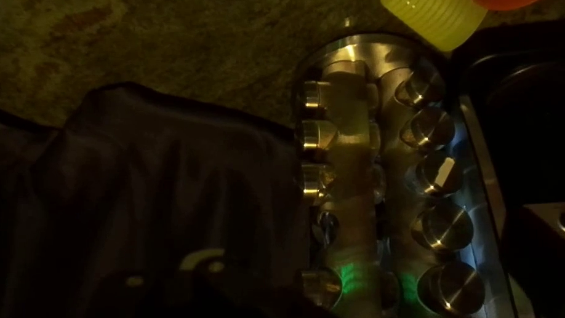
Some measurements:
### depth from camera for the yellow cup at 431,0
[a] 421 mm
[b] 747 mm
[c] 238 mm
[a] 421 mm

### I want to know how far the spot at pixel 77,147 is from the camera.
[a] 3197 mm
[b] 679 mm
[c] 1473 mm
[b] 679 mm

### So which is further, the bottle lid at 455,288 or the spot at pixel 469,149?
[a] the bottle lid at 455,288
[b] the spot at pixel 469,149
[b] the spot at pixel 469,149

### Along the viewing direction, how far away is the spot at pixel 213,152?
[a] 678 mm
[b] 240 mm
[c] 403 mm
[a] 678 mm

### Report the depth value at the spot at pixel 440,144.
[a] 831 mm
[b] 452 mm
[b] 452 mm

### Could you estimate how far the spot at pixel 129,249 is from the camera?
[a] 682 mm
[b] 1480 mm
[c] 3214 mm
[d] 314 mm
[a] 682 mm

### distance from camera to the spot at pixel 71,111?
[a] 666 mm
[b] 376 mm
[a] 666 mm

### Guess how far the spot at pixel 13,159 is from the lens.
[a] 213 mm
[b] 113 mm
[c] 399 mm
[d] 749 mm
[d] 749 mm

